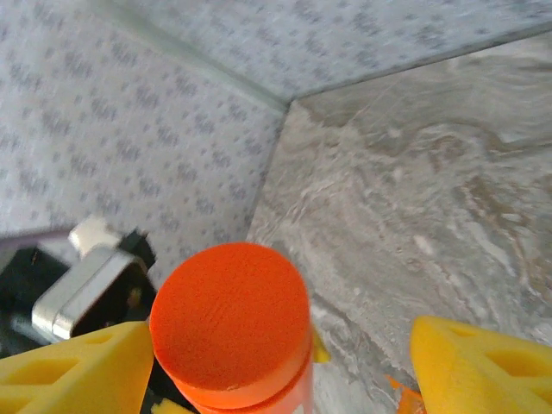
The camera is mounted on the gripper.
Estimate how much forward motion is left before the fingertips come level with the cap located at (231, 322). [mm] No need to be exact.
About 7 mm.
Which way should the end effector shift to line up with the cap located at (231, 322), left or right?
Left.
